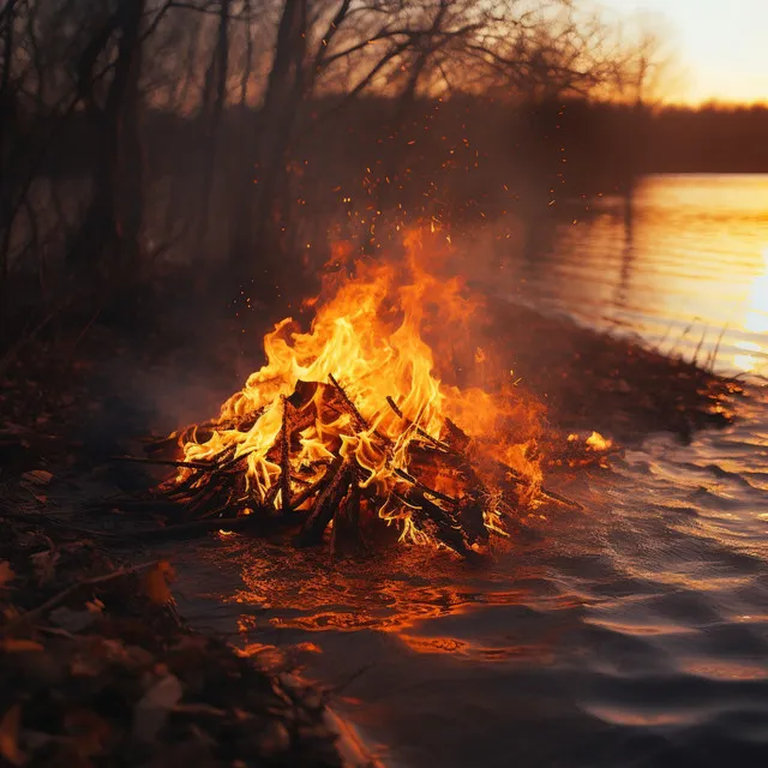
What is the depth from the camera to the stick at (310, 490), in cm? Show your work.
Opposite edges: (290, 508), (334, 472)
True size parallel to the image plane ≈ 38.9 cm
Size in the image = √((334 − 290)² + (508 − 472)²) = 57 px
Focal length ≈ 870 px
Distance = focal length × true size / size in the image = 870 × 38.9 / 57 = 593.7 cm
